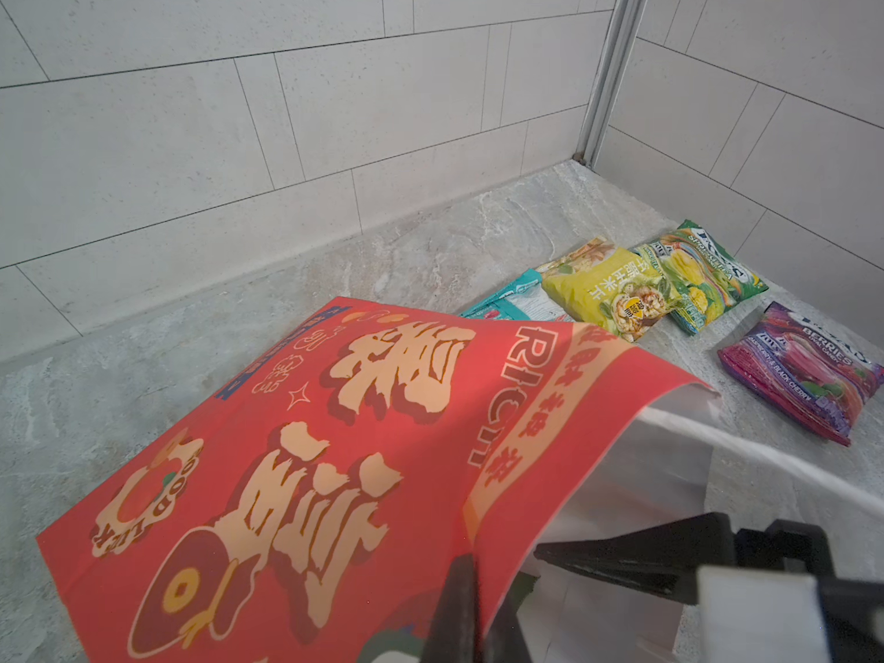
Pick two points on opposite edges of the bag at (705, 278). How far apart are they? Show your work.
True size ~ 12.3 cm
Opposite edges: (675, 230), (725, 310)
Size in pixels = sqrt((725 - 675)**2 + (310 - 230)**2) = 94 px
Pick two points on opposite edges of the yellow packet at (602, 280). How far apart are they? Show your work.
True size ~ 12.9 cm
Opposite edges: (577, 250), (645, 331)
Size in pixels = sqrt((645 - 577)**2 + (331 - 250)**2) = 106 px
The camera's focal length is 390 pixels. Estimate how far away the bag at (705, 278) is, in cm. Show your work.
Distance = focal length * true size / size in pixels = 390 * 12.3 / 94 = 51.0 cm
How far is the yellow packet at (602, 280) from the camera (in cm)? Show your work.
Distance = focal length * true size / size in pixels = 390 * 12.9 / 106 = 47.5 cm
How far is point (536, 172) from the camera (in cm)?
68.8
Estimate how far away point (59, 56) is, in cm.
30.1
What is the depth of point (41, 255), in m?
0.356
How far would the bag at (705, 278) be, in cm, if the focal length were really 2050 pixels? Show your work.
Distance = focal length * true size / size in pixels = 2050 * 12.3 / 94 = 268.2 cm
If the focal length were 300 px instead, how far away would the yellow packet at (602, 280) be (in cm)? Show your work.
Distance = focal length * true size / size in pixels = 300 * 12.9 / 106 = 36.5 cm
